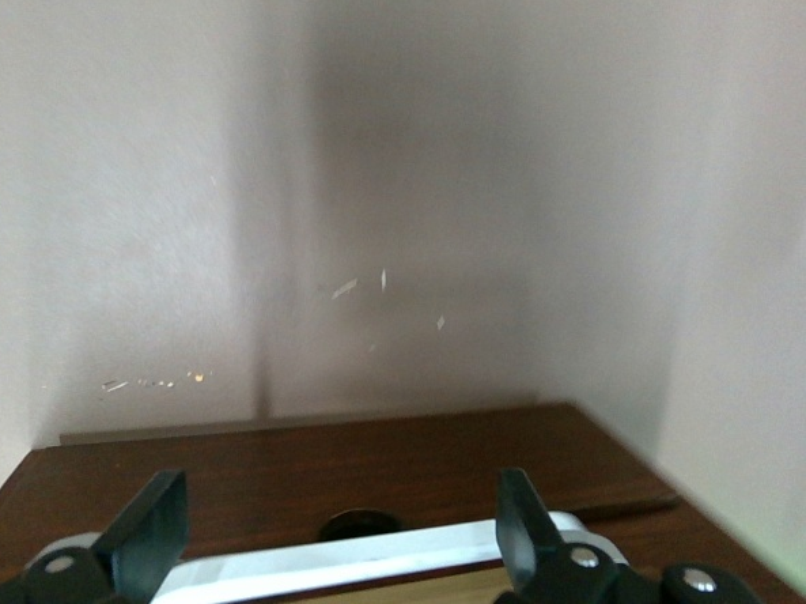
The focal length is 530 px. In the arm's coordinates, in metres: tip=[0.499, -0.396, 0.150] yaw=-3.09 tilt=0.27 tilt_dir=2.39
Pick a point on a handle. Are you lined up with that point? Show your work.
Handle: pixel (345, 562)
Where the gripper would land: (306, 316)
Gap right in the picture ≈ 0.001 m
Gap up in the picture ≈ -0.038 m
Picture right, in the arm's axes = (cos(yaw), sin(yaw)) = (cos(-3.09), sin(-3.09)) = (-0.999, -0.052)
Picture up, in the arm's axes = (-sin(yaw), cos(yaw)) = (0.052, -0.999)
Move = gap right · picture right + gap up · picture up = 0.001 · (-0.999, -0.052) + (-0.038) · (0.052, -0.999) = (-0.003, 0.038) m
Target = tip + move = (0.499, -0.396) + (-0.003, 0.038) = (0.496, -0.358) m
Length of the move = √((-0.003)² + 0.038²) = 0.038 m
Lined up (within 0.02 m)? 0.038 ≥ 0.02, so no
